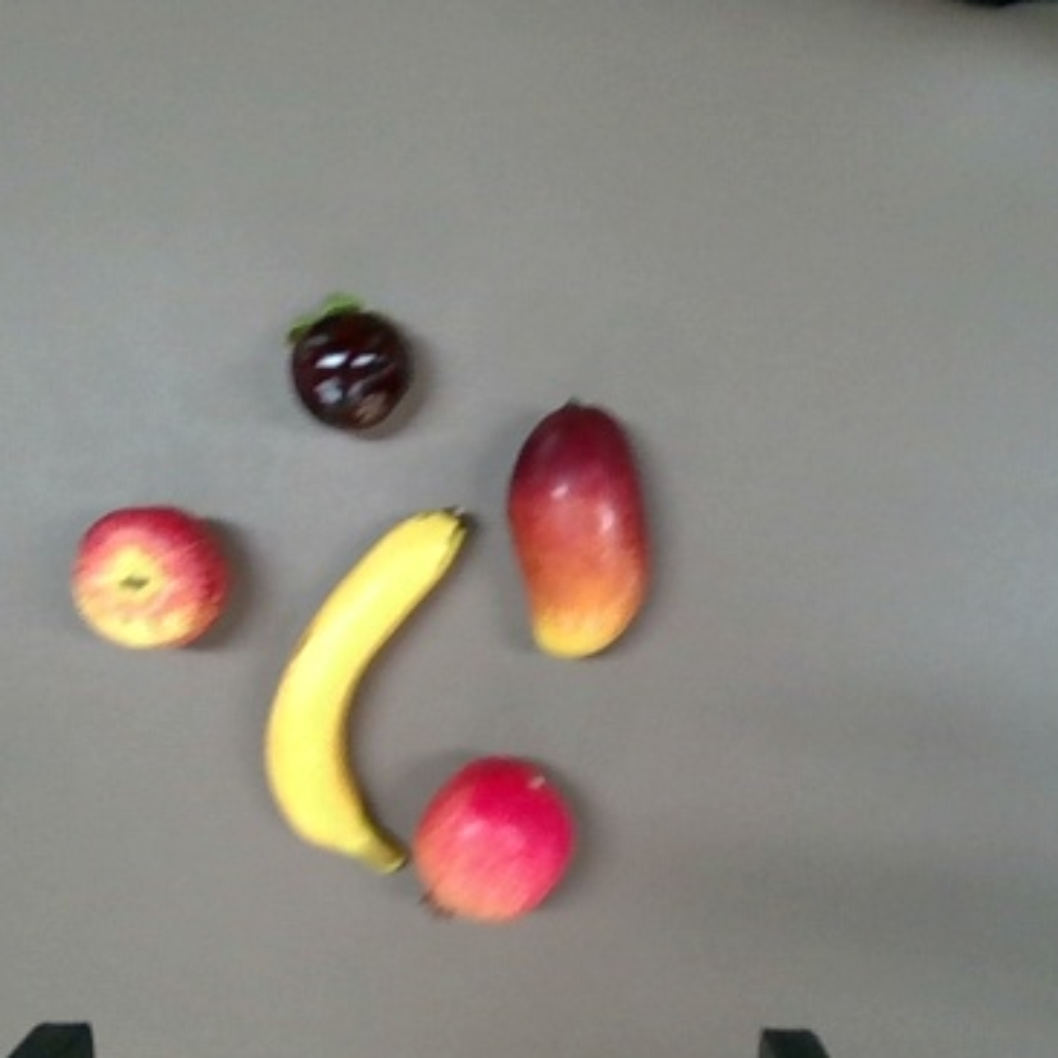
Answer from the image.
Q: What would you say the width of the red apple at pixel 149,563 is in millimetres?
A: 74 mm.
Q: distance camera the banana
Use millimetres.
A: 557 mm.
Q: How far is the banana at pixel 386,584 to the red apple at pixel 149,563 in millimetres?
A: 114 mm.
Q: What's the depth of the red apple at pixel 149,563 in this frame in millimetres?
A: 536 mm.
